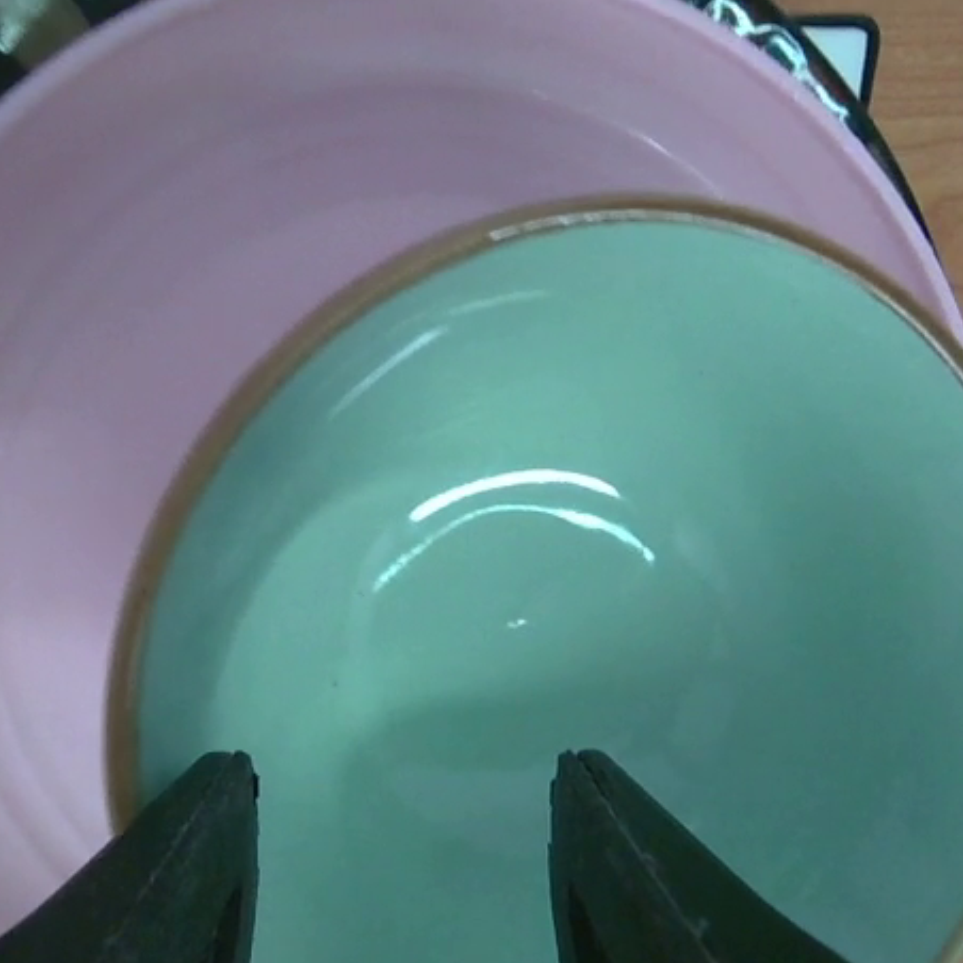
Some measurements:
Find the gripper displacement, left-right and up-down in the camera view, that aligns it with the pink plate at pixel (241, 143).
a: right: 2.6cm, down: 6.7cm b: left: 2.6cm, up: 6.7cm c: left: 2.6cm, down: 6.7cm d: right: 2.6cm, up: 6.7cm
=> b: left: 2.6cm, up: 6.7cm
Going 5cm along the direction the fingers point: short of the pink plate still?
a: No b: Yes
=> b: Yes
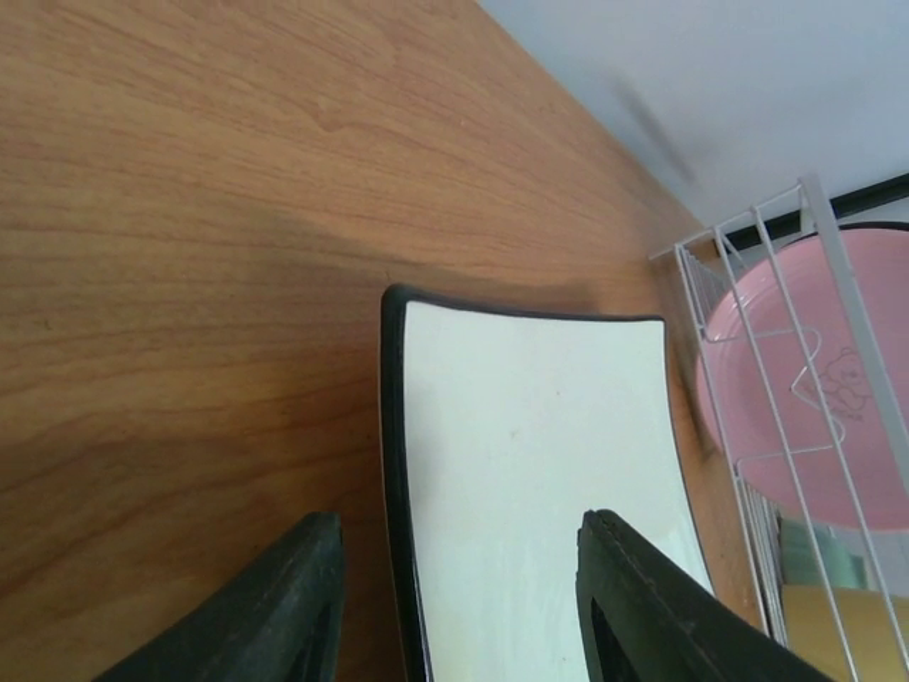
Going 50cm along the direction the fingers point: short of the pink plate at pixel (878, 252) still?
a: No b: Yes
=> a: No
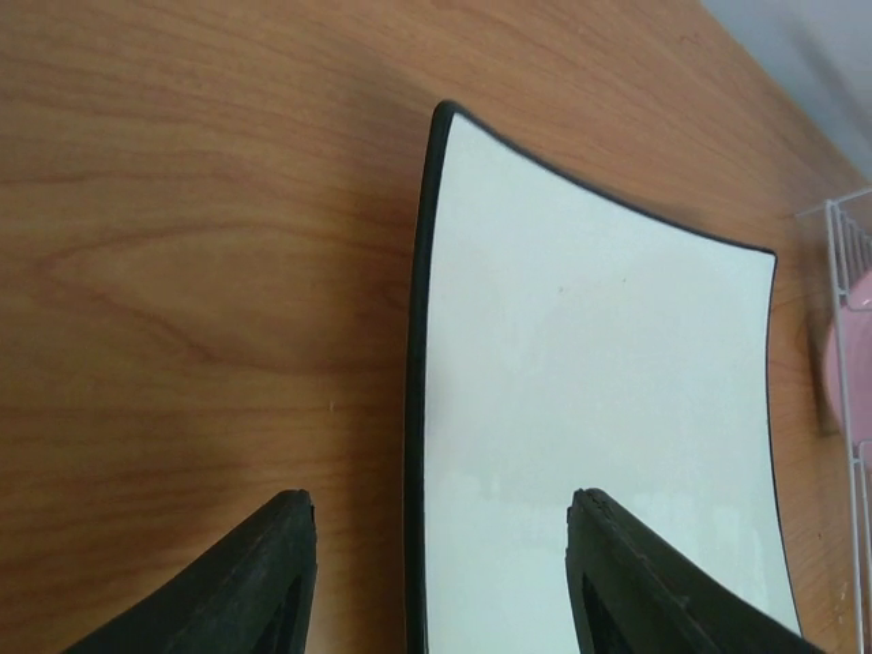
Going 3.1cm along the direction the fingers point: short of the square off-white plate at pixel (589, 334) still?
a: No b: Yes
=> b: Yes
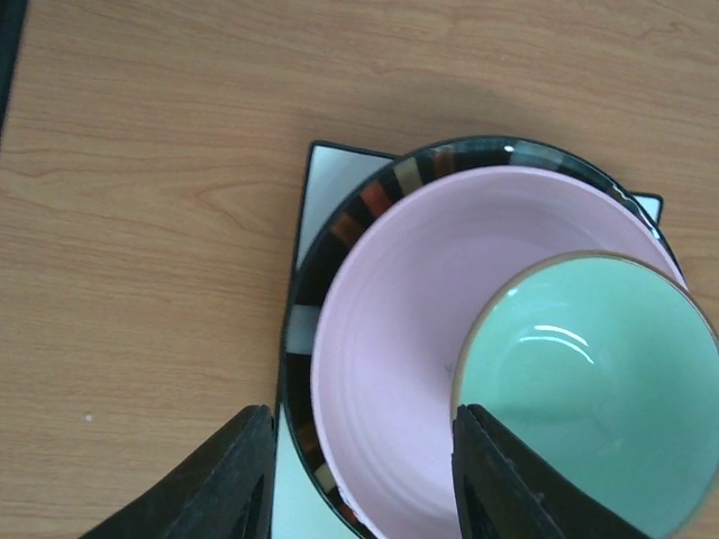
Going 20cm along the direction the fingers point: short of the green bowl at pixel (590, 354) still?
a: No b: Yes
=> a: No
